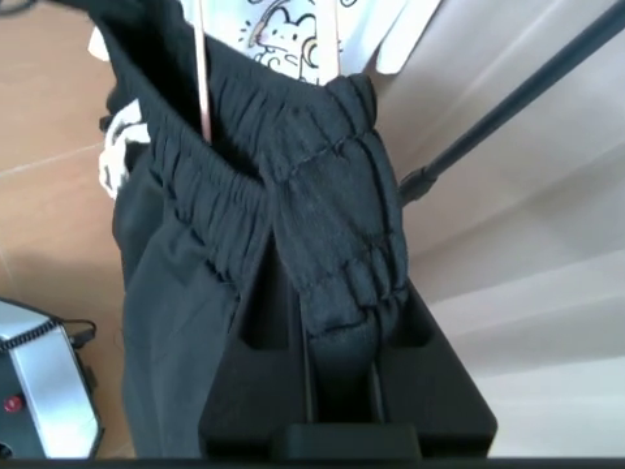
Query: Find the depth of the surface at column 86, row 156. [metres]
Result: 1.205m
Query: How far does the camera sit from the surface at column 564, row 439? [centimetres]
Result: 83.7cm
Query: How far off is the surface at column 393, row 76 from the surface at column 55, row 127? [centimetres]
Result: 98.6cm
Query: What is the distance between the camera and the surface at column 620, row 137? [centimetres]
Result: 56.8cm
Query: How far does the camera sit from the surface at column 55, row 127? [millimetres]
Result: 1198mm
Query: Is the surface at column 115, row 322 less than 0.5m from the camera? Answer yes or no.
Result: No
